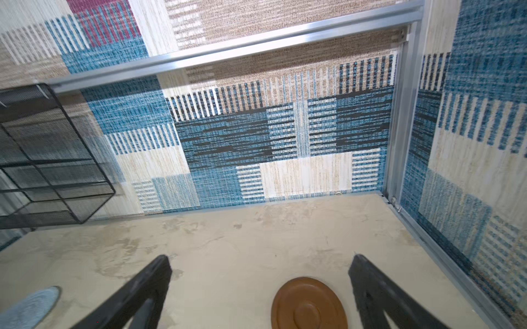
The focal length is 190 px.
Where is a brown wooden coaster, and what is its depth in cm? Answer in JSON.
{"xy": [306, 304], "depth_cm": 29.1}
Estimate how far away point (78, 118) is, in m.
0.509
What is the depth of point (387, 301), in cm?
6.8
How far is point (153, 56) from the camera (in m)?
0.395
